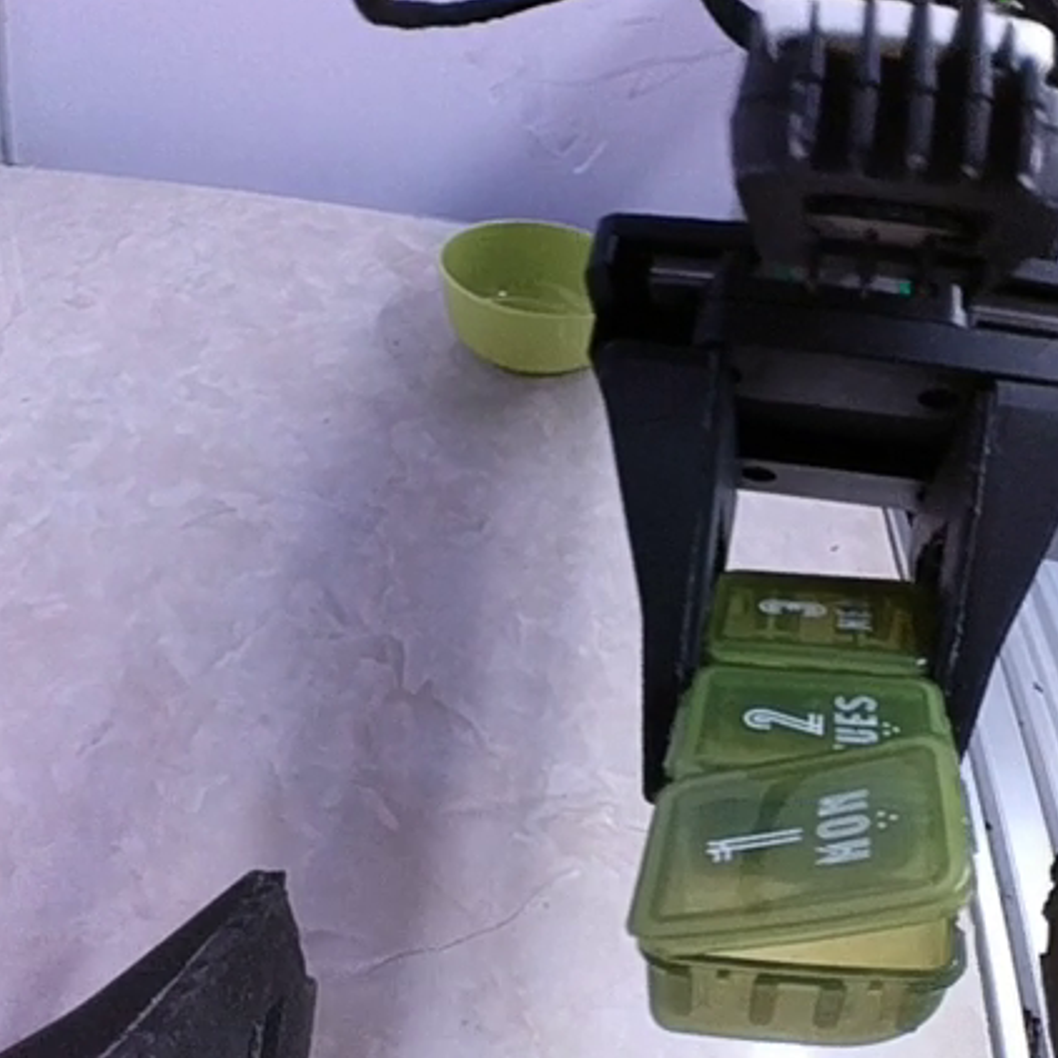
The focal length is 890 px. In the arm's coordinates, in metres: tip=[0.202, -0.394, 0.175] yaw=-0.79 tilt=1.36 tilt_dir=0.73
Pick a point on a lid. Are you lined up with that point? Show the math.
Lid: at (828, 846)
Going straight down, the gripper lands at: (670, 928)
Offset right in the image ≈ 0.019 m
Offset up in the image ≈ 0.009 m
Image right, in the arm's axes = (cos(yaw), sin(yaw)) = (cos(-0.79), sin(-0.79)) = (0.704, -0.710)
Image up, in the arm's axes = (-sin(yaw), cos(yaw)) = (0.710, 0.704)
Move = offset right × image right + offset up × image up = 0.019 × (0.704, -0.710) + 0.009 × (0.710, 0.704) = (0.020, -0.007) m
Target = tip + move = (0.202, -0.394) + (0.020, -0.007) = (0.222, -0.401) m
Distance to move = √(0.020² + (-0.007)²) = 0.021 m
Lined up (within 0.02 m)? 0.021 ≥ 0.02, so no
